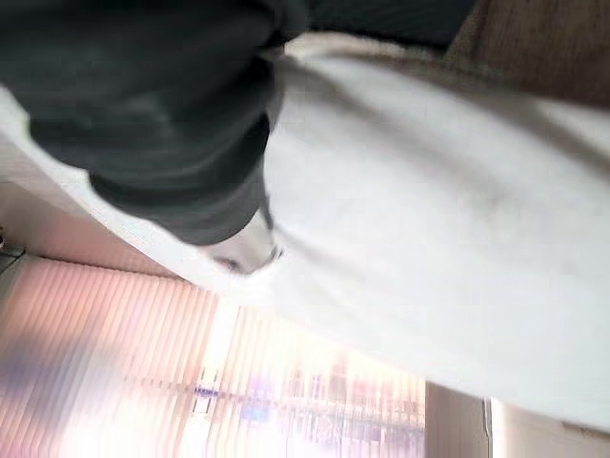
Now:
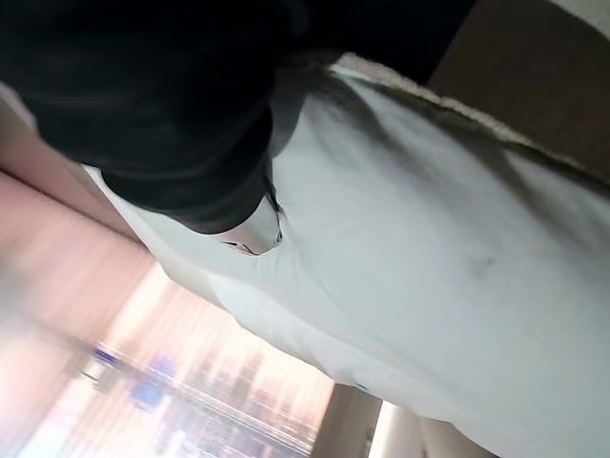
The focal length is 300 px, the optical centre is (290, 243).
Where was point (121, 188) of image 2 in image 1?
on the gripper
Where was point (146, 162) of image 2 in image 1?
on the gripper
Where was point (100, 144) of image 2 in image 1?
on the gripper
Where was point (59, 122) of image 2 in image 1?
on the gripper
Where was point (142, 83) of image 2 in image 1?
on the gripper
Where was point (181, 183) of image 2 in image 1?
moved
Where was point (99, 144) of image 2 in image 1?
on the gripper
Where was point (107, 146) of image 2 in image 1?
on the gripper
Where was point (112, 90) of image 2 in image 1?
on the gripper
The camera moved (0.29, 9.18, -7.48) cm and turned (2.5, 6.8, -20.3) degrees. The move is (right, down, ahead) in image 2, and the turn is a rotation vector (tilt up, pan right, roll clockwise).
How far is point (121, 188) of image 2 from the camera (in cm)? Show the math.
Match in image 1: it moves with the camera, so can't triangulate
Estimated depth: about 8.7 cm
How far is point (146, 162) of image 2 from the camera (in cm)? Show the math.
Match in image 1: it moves with the camera, so can't triangulate
Estimated depth: about 7.8 cm
